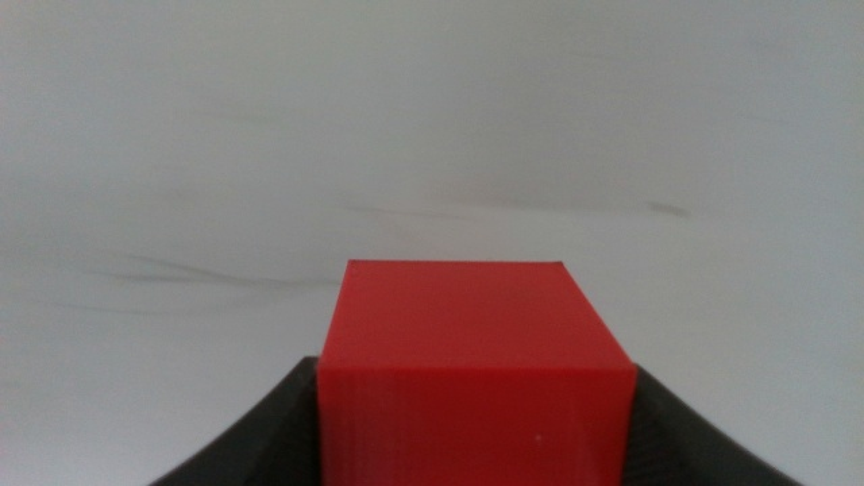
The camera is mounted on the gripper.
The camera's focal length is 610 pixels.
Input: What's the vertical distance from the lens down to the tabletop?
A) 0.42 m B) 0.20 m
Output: B)
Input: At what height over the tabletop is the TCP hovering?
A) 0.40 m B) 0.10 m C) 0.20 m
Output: B)
